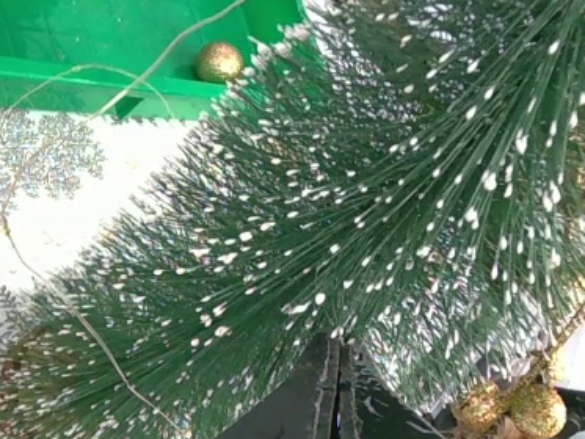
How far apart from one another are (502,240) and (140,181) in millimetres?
339

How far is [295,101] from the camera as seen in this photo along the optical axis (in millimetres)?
157

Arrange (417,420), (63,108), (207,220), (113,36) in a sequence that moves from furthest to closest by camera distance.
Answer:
1. (113,36)
2. (63,108)
3. (207,220)
4. (417,420)

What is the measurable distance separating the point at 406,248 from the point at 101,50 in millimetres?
371

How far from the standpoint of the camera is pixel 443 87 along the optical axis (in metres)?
0.143

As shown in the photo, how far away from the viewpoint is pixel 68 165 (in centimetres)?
40.6

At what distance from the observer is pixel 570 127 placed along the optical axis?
13.4 centimetres

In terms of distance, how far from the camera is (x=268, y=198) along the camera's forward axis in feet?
0.534

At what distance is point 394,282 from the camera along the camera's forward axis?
149 millimetres

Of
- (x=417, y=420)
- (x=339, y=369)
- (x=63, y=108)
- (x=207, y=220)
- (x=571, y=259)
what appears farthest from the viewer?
(x=63, y=108)

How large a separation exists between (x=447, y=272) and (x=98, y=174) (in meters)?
0.322

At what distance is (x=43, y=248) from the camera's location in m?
0.374

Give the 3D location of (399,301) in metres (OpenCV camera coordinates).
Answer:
(0.027, 0.021, 0.150)

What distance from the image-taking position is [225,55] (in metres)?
0.498

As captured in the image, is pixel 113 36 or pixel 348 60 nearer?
pixel 348 60

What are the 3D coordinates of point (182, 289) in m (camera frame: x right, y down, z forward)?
(-0.031, 0.020, 0.174)

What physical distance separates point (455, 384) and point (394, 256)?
0.039 m

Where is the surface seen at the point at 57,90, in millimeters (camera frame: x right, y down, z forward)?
(-139, -76, 381)

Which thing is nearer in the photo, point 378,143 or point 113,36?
point 378,143

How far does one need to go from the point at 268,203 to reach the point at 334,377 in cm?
6.4

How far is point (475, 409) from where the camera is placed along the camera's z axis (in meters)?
0.552

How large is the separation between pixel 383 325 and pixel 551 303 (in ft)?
0.139

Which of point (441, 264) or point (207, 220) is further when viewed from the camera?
point (207, 220)
